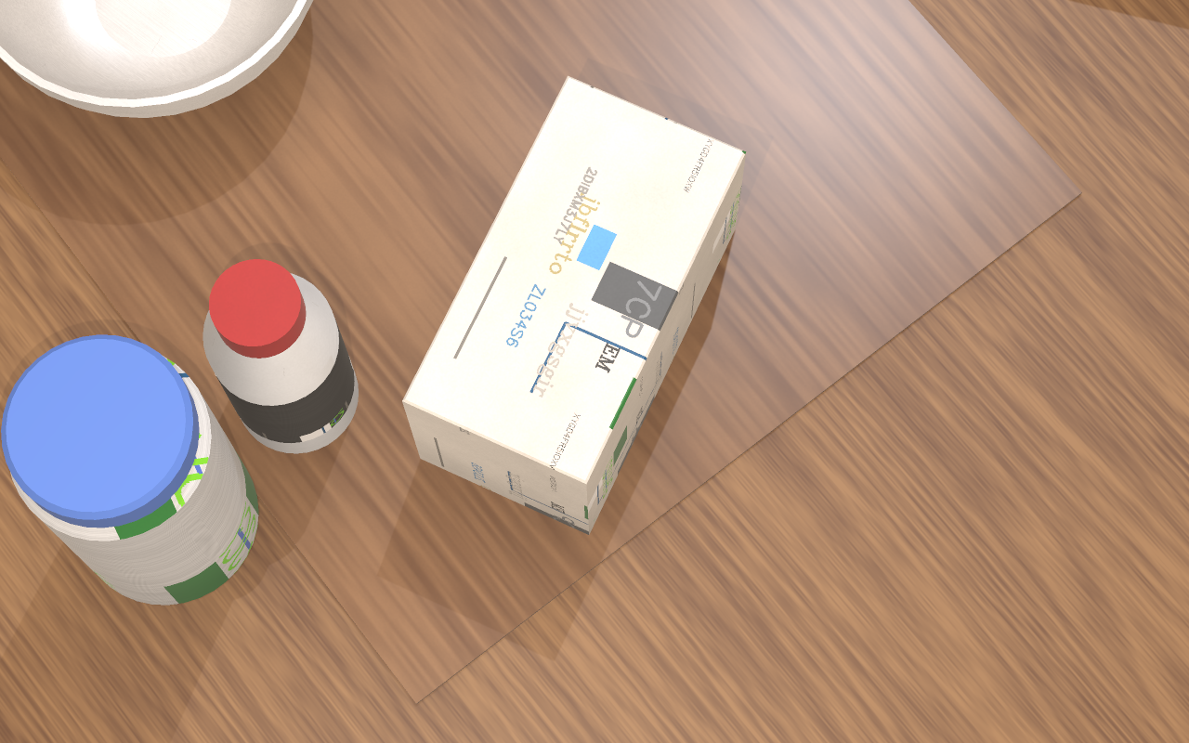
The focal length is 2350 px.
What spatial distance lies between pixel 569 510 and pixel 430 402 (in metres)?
0.072

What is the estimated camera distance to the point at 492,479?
836 millimetres

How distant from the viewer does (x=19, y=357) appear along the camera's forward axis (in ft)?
2.865

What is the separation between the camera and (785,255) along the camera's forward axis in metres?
0.880

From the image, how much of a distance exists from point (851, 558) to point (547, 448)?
135 millimetres

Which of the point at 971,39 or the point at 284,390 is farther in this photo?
the point at 971,39

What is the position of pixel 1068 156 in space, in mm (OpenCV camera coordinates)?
(180, -82, 893)

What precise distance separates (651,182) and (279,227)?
160 mm

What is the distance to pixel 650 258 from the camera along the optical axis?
0.799m

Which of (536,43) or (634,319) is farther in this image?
(536,43)

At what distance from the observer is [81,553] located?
0.771 m

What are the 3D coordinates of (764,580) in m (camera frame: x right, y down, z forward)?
(0.061, 0.075, 0.846)

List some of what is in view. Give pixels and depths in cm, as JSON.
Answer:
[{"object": "jar", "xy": [130, 469], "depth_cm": 72.5}]

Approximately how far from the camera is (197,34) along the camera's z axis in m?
0.904

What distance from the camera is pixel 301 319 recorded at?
0.769 meters

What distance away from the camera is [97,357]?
736 mm

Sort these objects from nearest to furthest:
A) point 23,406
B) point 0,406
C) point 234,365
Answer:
1. point 23,406
2. point 234,365
3. point 0,406

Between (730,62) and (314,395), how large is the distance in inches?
8.61
